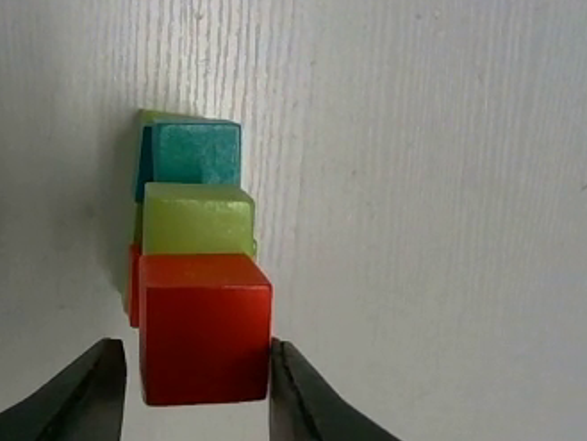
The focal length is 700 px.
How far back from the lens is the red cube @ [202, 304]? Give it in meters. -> 0.137 meters
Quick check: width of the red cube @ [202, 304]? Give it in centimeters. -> 2.6 centimeters
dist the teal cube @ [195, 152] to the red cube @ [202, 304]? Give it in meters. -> 0.077 meters
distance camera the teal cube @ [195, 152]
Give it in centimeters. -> 20.2 centimeters
